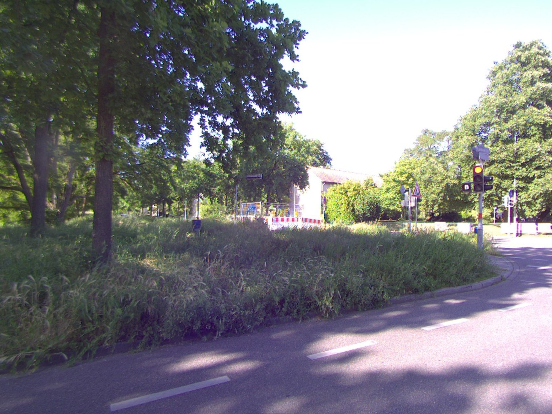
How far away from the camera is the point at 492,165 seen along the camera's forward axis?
2845cm

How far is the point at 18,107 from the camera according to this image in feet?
24.5

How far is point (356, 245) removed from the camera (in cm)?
822

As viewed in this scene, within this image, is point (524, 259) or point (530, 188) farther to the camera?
point (530, 188)

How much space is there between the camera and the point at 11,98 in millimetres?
7286

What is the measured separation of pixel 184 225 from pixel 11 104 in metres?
10.9

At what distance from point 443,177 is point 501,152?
4.84 meters

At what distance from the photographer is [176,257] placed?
278 inches

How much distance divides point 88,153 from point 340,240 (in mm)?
5992

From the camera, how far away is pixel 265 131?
5.99 meters

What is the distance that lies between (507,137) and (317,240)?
28.6 meters

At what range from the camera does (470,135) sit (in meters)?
29.8

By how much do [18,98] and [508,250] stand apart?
17661 mm

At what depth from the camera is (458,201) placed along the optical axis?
1301 inches

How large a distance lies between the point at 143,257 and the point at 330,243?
4460 mm

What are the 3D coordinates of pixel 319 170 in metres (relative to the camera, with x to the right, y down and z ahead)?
(7.89, -6.29, 61.13)

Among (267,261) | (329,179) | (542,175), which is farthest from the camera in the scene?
(329,179)

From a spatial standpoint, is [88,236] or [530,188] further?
[530,188]

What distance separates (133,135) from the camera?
776 cm

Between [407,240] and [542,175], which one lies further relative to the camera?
[542,175]

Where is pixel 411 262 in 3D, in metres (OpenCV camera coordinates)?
(2.87, 1.14, 7.12)

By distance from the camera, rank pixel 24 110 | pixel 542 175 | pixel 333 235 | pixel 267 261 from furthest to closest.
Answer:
1. pixel 542 175
2. pixel 333 235
3. pixel 24 110
4. pixel 267 261

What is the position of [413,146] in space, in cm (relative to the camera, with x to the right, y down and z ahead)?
(2189, -928, 5352)
